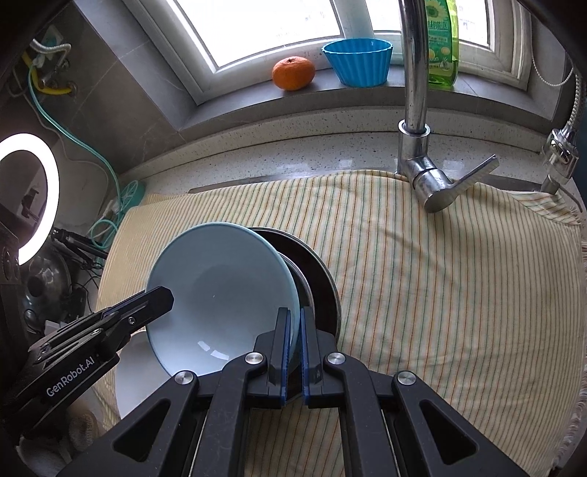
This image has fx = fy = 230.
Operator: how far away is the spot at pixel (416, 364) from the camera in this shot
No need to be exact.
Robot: 17 centimeters
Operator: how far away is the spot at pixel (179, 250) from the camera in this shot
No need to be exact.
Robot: 14 centimeters
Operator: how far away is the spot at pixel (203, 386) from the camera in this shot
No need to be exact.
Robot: 6 centimeters
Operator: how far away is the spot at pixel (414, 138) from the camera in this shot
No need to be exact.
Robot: 19 centimeters
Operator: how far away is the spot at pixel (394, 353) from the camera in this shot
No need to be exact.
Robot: 18 centimeters
